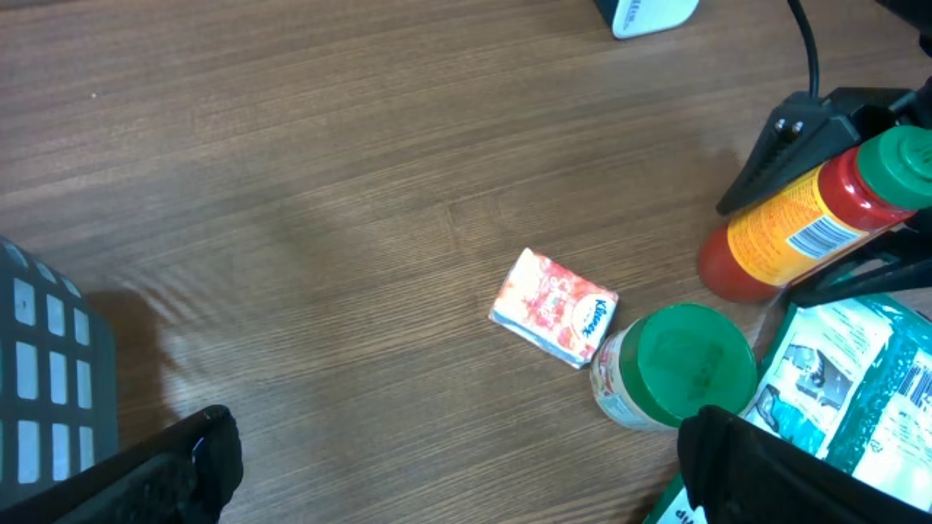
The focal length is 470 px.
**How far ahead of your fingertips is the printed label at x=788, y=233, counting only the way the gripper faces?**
18.6 cm

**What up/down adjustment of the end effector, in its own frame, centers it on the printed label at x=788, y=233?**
down: 3.4 cm

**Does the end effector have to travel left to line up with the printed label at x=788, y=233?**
no

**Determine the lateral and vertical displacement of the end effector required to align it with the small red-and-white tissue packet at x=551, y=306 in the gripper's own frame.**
right: 5.6 cm and down: 9.3 cm

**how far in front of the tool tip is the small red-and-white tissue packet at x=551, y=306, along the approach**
20.0 cm

